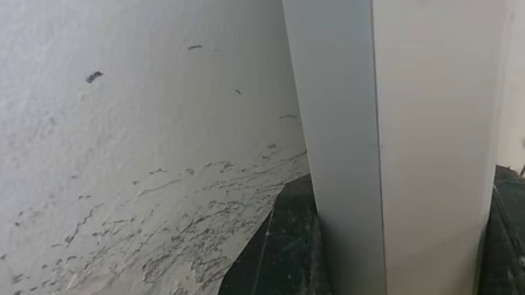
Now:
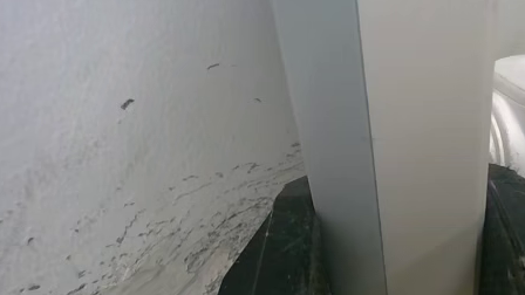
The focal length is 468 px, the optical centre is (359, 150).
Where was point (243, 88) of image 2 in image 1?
[224, 75]
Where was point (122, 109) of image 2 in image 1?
[87, 82]
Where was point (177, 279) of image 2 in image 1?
[132, 290]
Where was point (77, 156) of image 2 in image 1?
[28, 132]
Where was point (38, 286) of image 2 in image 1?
out of view
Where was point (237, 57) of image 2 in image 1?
[221, 40]
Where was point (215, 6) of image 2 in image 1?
out of view
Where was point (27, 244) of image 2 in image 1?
out of view
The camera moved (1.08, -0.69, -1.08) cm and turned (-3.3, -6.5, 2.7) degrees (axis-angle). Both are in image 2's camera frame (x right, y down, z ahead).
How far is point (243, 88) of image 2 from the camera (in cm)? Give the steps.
Match in image 1: (224, 75)
Lens distortion: small
Without the rotation = (224, 75) rotated by (3.3, 6.5, -2.7) degrees = (275, 55)
Parallax in y = 55 − 88 = -33 px
Pixels from centre = 55 − 150 = -95 px
Depth = (focal length × move down − pixels from centre × move ahead) ÷ parallax = (468 × (-0.69) − (-95) × (-1.08)) ÷ (-33) = (-322.92 − 102.6) ÷ (-33) = -425.52 ÷ (-33) = 12.9 cm
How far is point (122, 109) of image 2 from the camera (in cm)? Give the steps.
Match in image 1: (87, 82)
Lens distortion: small
Without the rotation = (87, 82) rotated by (3.3, 6.5, -2.7) degrees = (149, 70)
Parallax in y = 70 − 109 = -39 px
Pixels from centre = 70 − 150 = -80 px
Depth = (focal length × move down − pixels from centre × move ahead) ÷ parallax = (468 × (-0.69) − (-80) × (-1.08)) ÷ (-39) = (-322.92 − 86.4) ÷ (-39) = -409.32 ÷ (-39) = 10.5 cm
